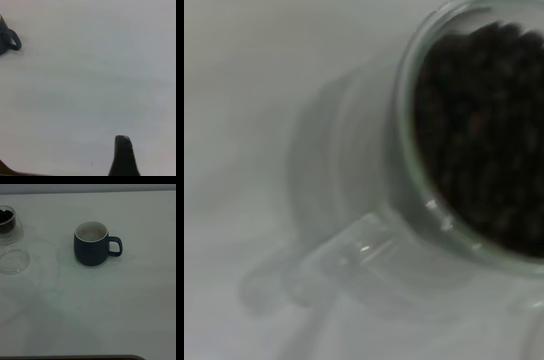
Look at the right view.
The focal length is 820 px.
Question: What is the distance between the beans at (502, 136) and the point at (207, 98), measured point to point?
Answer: 0.107 meters

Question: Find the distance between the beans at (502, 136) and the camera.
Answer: 0.243 meters

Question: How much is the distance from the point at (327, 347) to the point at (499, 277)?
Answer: 0.072 meters

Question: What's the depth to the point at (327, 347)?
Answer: 0.279 meters

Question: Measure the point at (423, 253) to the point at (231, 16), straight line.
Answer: 0.109 meters

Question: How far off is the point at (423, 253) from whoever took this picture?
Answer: 0.298 meters

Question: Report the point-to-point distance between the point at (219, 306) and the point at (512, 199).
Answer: 0.103 meters

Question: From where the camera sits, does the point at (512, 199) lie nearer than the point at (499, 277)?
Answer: yes

